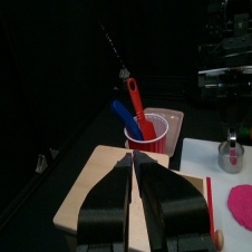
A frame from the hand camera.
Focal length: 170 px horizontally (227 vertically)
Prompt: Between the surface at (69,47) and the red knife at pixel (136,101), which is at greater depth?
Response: surface at (69,47)

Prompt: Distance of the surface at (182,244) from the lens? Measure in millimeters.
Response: 68

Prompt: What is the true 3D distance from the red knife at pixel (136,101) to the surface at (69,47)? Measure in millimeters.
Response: 309

